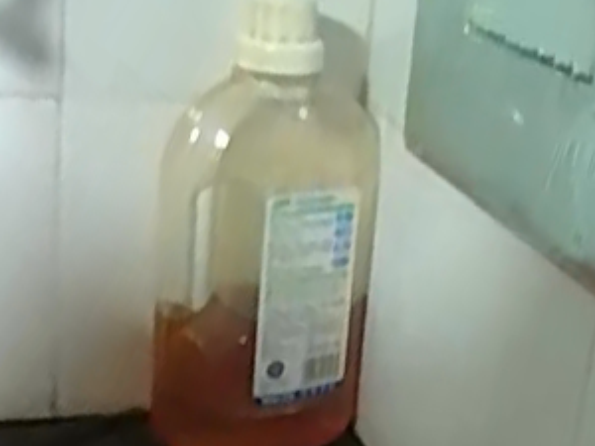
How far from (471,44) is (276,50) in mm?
113

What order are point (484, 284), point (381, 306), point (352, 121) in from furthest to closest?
point (381, 306), point (352, 121), point (484, 284)

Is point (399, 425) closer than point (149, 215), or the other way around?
point (149, 215)

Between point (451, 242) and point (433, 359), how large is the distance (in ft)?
0.34

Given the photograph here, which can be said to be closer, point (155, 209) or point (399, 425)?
point (155, 209)

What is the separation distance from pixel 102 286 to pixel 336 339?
0.14 m

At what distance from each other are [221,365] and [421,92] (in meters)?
0.18

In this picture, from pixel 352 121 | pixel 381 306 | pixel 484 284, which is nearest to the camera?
pixel 484 284

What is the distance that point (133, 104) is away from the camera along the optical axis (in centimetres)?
63.2

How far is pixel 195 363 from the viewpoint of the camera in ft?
2.03

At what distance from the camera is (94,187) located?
650 mm

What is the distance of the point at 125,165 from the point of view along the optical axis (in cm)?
63.8

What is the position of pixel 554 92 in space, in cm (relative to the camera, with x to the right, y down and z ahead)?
(9.5, -4.8, 43.1)

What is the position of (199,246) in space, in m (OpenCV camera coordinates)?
(-0.052, 0.013, 0.632)

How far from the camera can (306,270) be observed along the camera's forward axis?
61.9 cm

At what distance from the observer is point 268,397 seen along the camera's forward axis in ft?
2.08

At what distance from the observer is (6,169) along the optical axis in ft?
2.04

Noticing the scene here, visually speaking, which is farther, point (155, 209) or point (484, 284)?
point (155, 209)

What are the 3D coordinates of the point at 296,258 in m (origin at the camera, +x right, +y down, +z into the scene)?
(0.000, 0.019, 0.617)

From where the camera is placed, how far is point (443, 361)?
0.64m

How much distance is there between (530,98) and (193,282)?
24.9 centimetres

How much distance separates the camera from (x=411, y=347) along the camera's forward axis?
2.190ft

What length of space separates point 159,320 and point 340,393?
0.11 m
